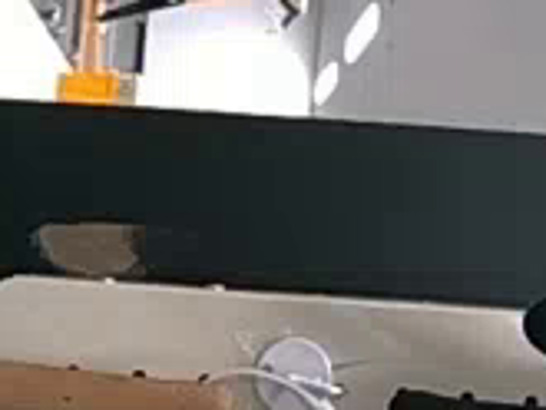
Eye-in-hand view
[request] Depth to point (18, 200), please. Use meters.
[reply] 0.35 meters
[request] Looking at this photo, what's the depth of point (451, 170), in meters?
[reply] 0.37 meters
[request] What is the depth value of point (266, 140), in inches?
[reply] 14 inches
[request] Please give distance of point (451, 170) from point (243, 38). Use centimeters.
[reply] 609 centimeters
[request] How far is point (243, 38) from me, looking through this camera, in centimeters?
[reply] 628 centimeters
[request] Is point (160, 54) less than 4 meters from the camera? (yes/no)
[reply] No
